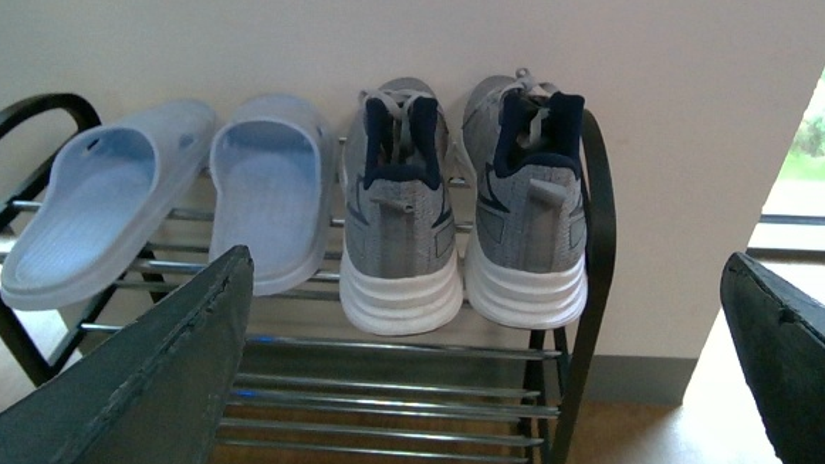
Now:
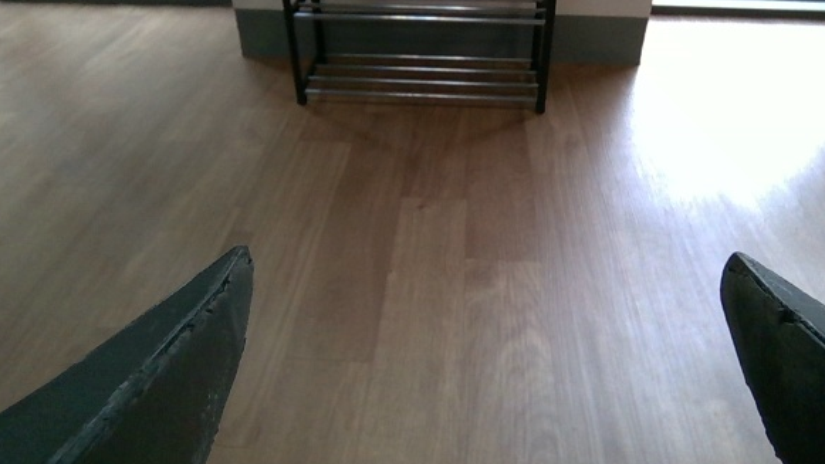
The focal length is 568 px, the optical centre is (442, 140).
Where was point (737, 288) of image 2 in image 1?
on the gripper
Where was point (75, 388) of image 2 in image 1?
on the gripper
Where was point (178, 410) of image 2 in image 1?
on the gripper
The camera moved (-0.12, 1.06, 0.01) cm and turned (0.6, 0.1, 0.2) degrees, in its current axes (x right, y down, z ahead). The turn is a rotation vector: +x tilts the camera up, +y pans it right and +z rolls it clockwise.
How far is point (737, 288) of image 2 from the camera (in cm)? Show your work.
Match in image 1: it moves with the camera, so can't triangulate
Depth: about 9.4 cm
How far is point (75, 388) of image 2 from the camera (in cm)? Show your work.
Match in image 1: it moves with the camera, so can't triangulate
Depth: about 6.6 cm
